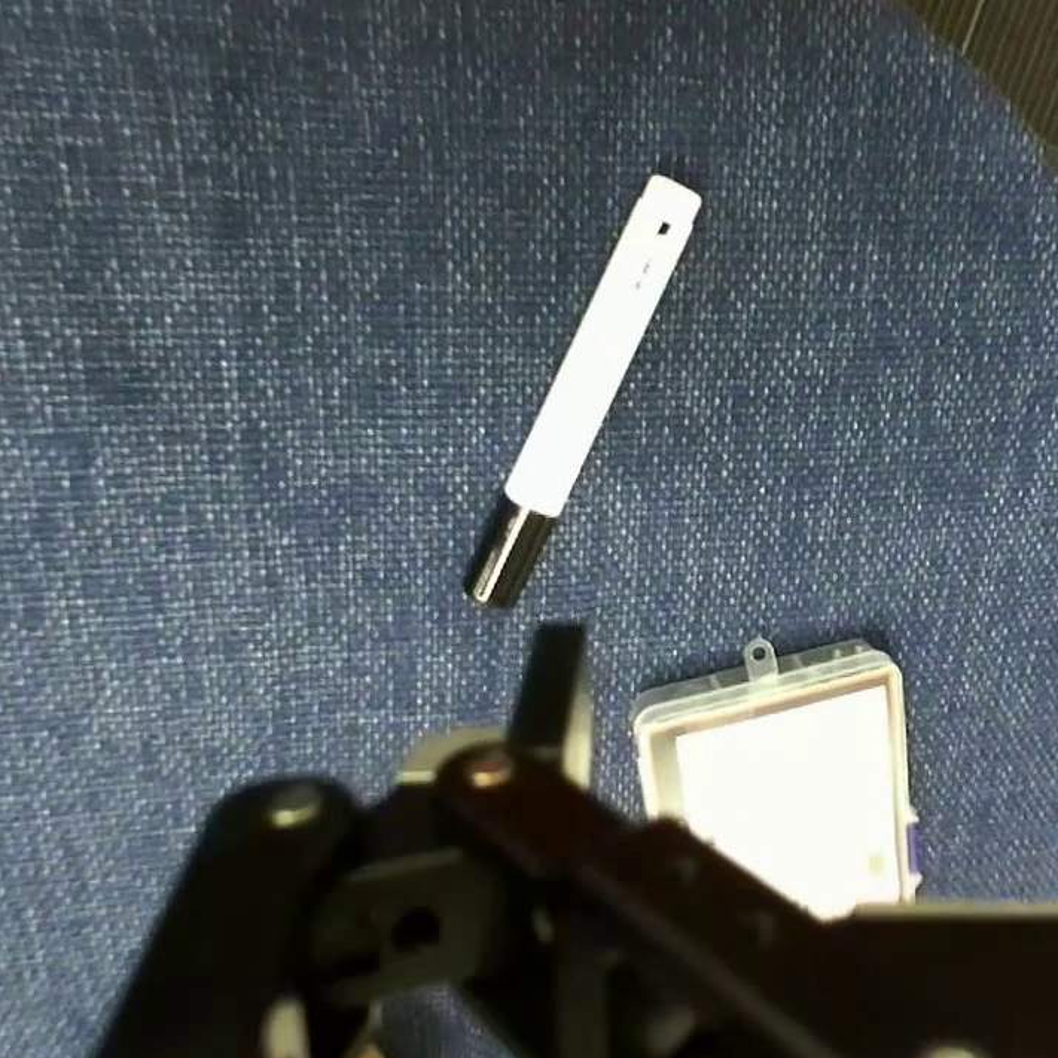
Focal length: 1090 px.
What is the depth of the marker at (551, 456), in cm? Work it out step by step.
Actual size ≈ 14.2 cm
Edge pixels: (483, 604), (678, 184)
Apparent size = sqrt((678 - 483)^2 + (604 - 184)^2) = 463 px
Depth = focal length * actual size / apparent size = 1090 * 14.2 / 463 = 33.4 cm
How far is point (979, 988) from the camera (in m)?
0.09
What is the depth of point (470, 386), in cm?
33.0
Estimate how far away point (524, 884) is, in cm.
9.9
